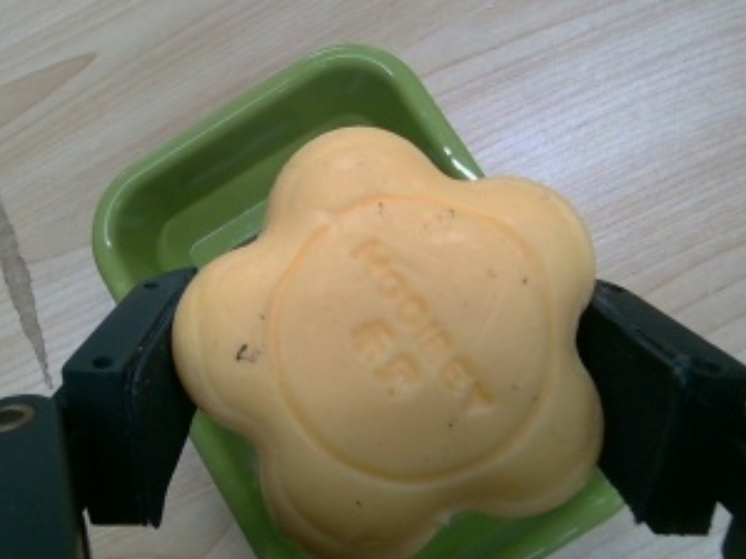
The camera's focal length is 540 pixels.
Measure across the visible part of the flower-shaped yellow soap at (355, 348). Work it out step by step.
Actual span ≈ 5.9 cm
Endpoints: (199, 401), (592, 270)
Span in the image = sqrt((592 - 199)^2 + (401 - 270)^2) = 414 px
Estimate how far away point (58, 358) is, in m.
0.171
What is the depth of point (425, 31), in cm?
17.0
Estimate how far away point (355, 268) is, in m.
0.069
